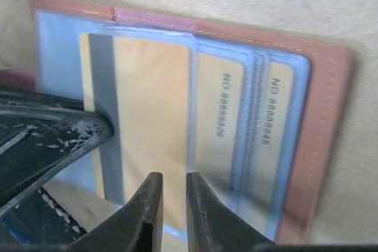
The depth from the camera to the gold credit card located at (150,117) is 7 inches.
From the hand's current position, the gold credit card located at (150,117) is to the left.
